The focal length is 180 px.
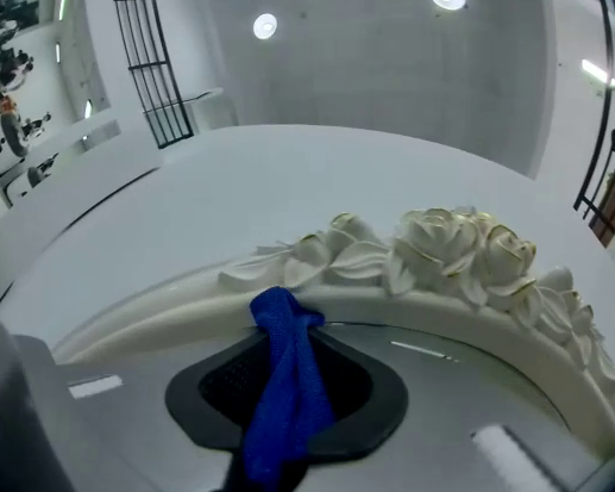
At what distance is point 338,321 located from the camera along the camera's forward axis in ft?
0.36

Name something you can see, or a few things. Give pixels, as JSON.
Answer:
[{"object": "blue cloth", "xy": [287, 385]}, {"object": "roses", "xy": [468, 242]}]

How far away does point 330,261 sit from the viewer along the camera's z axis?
11.2 cm

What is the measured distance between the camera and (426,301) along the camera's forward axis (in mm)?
95

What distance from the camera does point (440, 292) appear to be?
0.09m

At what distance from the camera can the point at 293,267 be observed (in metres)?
0.11

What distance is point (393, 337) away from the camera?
112 millimetres

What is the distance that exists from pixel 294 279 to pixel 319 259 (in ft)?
0.07

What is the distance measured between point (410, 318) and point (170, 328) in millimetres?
154

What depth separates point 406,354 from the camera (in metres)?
0.11

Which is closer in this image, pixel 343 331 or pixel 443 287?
pixel 443 287

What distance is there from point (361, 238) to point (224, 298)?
0.10m

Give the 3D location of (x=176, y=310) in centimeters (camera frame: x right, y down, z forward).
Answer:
(-8.7, 4.5, 10.1)

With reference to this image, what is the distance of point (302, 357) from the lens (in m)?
0.09

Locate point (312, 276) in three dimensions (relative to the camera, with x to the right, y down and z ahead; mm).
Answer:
(3, 19, 109)

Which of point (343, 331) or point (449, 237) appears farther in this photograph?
point (343, 331)

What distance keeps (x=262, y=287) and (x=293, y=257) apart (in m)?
0.03

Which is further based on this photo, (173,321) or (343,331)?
(343,331)
